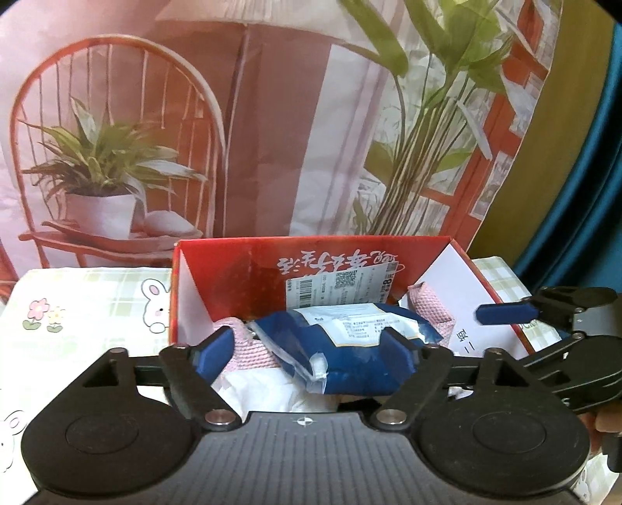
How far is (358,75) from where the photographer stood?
320 mm

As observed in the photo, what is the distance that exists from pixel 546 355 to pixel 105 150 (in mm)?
523

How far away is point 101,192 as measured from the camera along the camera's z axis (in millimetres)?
371

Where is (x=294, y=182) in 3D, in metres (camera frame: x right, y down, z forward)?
(-0.016, -0.121, 0.431)

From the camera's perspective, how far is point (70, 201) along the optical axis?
0.367m

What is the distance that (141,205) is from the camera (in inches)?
15.95

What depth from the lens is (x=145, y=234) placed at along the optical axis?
439 millimetres

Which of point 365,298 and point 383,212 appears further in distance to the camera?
point 383,212

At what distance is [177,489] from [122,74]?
1.390 feet

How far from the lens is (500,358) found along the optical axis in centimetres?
8.2

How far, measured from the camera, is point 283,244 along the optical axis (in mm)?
259

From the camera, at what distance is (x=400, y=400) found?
67mm

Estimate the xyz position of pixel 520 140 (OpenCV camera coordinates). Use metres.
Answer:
(0.399, -0.226, 0.394)

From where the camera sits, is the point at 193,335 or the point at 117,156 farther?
the point at 117,156

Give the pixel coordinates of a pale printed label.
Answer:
(355, 329)

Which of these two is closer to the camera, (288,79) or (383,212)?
(288,79)

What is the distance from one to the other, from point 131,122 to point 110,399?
1.285ft

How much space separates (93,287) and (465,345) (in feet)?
1.540
